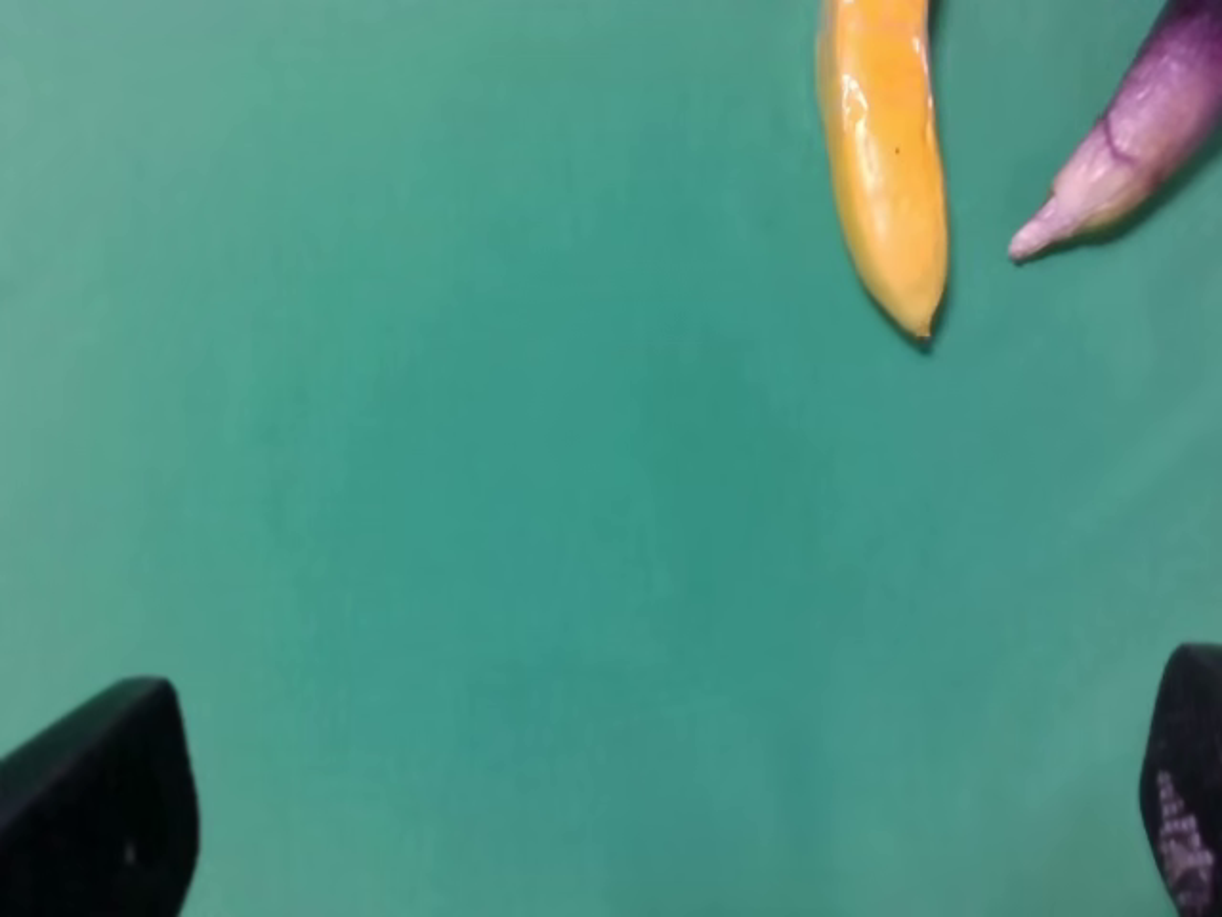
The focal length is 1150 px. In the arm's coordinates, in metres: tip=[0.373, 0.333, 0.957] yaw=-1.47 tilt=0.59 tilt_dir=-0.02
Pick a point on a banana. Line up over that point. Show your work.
Banana: at (886, 163)
Where the gripper would land: (571, 704)
Offset right in the picture: about 0.096 m
Offset up in the picture: about 0.160 m
Picture right, in the arm's axes = (cos(yaw), sin(yaw)) = (cos(-1.47), sin(-1.47)) = (0.101, -0.995)
Picture up, in the arm's axes = (-sin(yaw), cos(yaw)) = (0.995, 0.101)
Move = offset right * picture right + offset up * picture up = 0.096 * (0.101, -0.995) + 0.160 * (0.995, 0.101) = (0.169, -0.079) m
Target = tip + move = (0.373, 0.333) + (0.169, -0.079) = (0.542, 0.254) m
Length of the move = sqrt(0.169^2 + (-0.079)^2) = 0.187 m
Lined up already (within 0.02 m)? 0.187 >= 0.02, so no
